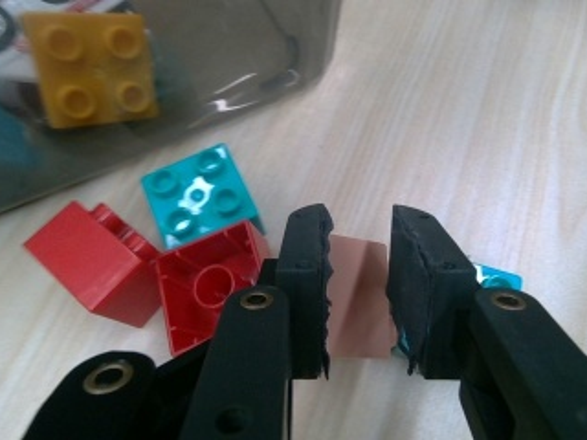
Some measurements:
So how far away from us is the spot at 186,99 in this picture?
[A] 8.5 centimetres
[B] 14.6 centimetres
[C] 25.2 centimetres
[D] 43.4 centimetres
B
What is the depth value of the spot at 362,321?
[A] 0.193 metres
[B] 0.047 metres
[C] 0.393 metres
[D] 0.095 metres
D
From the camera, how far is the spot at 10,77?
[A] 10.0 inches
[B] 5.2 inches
B
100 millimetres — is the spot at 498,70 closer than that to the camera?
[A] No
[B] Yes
A
